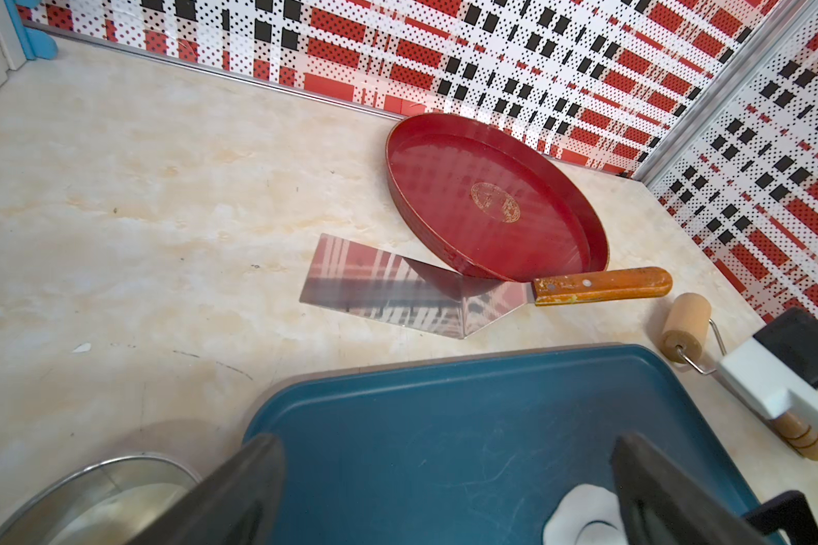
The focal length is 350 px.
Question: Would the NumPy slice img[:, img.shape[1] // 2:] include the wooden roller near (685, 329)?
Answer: Yes

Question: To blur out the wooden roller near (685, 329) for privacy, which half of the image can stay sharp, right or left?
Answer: Left

